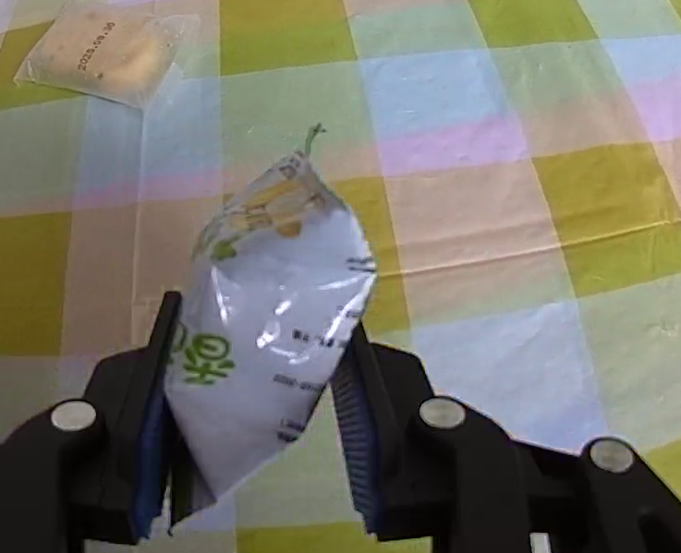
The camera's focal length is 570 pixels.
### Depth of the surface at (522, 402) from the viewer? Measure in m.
0.166 m

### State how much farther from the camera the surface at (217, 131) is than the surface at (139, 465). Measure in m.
0.129 m

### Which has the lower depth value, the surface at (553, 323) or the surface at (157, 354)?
The surface at (157, 354)

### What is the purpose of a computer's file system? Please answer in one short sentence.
A file system organises how data is stored and retrieved on a storage device.

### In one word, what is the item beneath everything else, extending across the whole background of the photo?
Tablecloth

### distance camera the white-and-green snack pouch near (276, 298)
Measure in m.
0.089 m

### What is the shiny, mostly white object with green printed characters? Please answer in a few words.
A sealed snack packet

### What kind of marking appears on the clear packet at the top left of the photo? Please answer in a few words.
A printed black date

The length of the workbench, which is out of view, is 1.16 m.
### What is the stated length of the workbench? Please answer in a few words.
1.16 m

